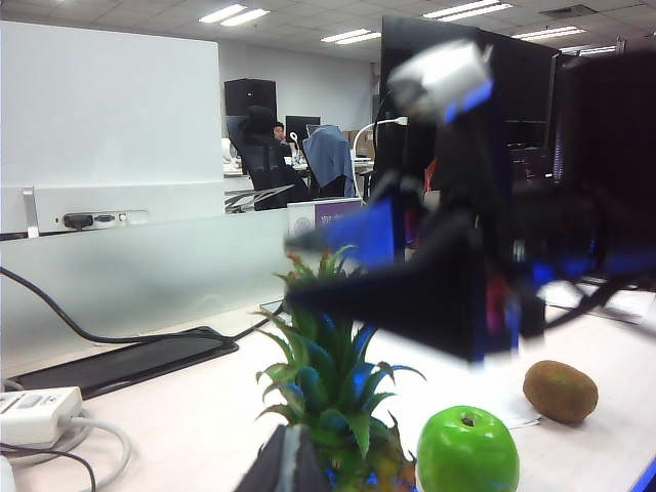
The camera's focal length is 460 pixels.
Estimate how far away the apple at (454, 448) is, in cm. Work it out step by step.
Actual size ~ 7.4 cm
Opposite edges: (417, 448), (517, 448)
Size in the image = 517 - 417 = 100 px
Depth = focal length * actual size / size in the image = 460 * 7.4 / 100 = 34.0 cm
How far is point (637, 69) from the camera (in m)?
0.21
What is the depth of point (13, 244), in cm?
58.3
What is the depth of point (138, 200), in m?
0.80
